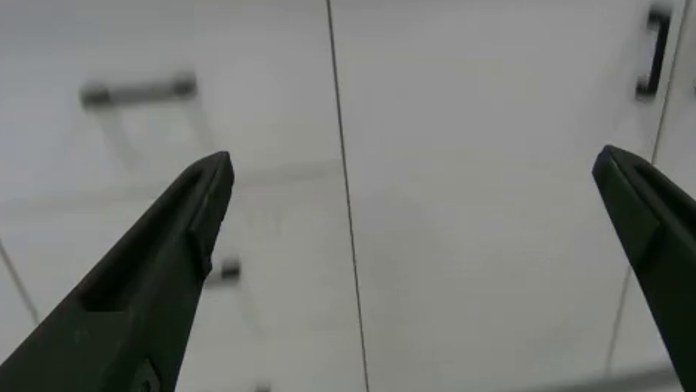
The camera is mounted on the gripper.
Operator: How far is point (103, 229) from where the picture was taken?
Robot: about 551 mm
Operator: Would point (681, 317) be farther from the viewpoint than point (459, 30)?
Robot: no
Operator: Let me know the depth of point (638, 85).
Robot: about 536 mm
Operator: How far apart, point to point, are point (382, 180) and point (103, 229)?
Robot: about 311 mm
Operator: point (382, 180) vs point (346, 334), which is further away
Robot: point (346, 334)
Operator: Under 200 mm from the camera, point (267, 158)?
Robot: no
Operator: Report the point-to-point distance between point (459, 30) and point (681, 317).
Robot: about 447 mm
